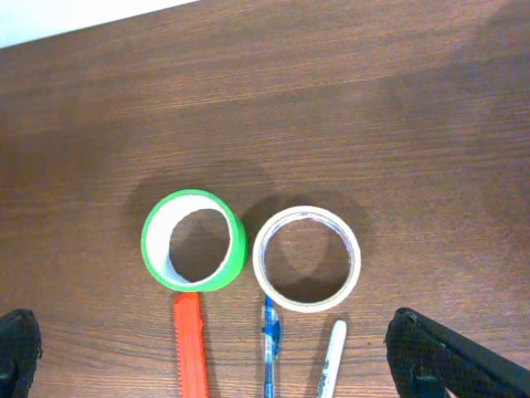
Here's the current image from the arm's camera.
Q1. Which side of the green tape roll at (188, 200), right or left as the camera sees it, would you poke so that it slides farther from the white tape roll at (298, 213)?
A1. right

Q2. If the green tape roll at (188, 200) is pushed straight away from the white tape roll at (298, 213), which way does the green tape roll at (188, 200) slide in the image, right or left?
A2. left

